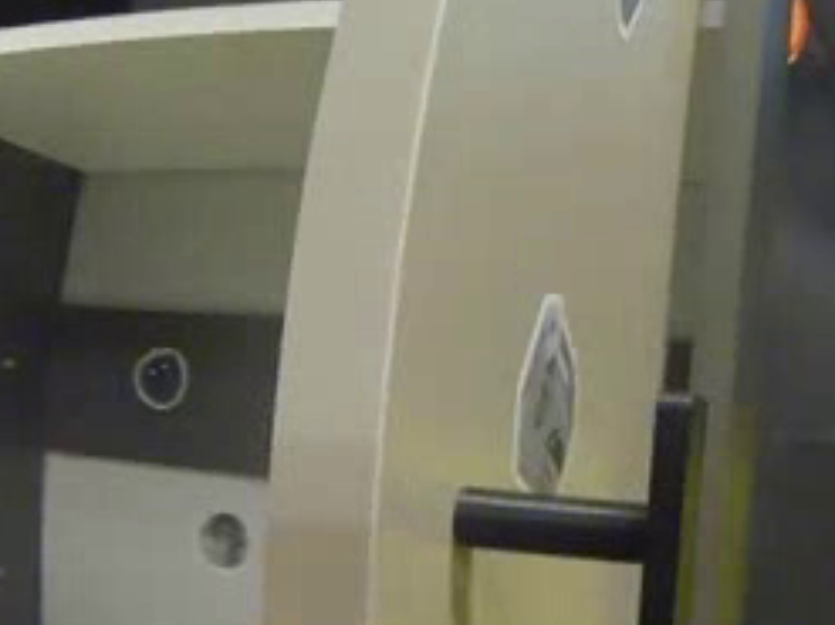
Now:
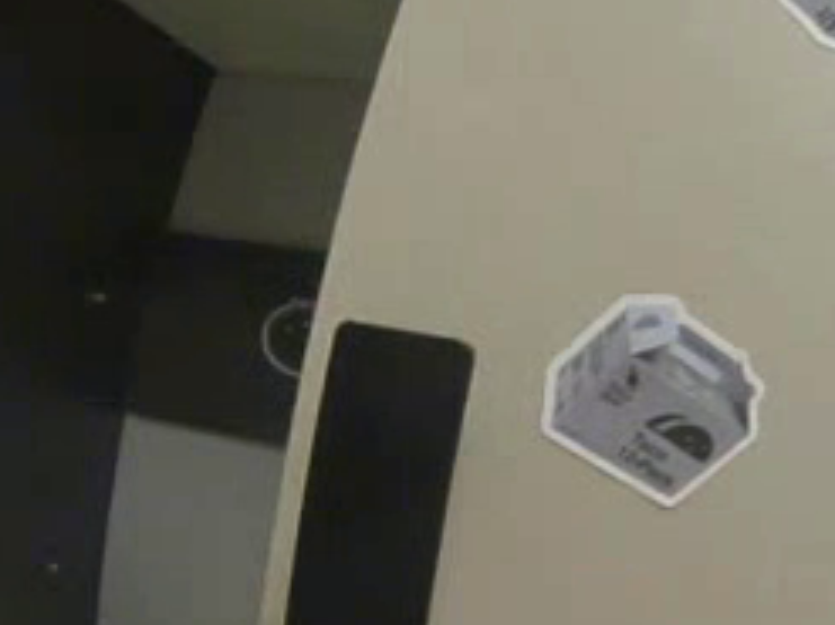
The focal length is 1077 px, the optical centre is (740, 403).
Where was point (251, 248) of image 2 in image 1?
[136, 314]
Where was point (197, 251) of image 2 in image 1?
[89, 321]
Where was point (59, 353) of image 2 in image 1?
out of view
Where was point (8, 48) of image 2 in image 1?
out of view
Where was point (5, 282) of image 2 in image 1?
out of view
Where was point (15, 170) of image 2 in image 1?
out of view
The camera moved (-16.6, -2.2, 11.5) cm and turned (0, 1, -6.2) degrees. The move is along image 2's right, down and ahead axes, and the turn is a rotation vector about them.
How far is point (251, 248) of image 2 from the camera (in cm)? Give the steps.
Same point in image 1: (136, 314)
Lens distortion: too large to triangulate
Depth ≈ 52.9 cm
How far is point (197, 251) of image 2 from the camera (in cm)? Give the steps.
Same point in image 1: (89, 321)
Lens distortion: too large to triangulate
Depth ≈ 52.8 cm
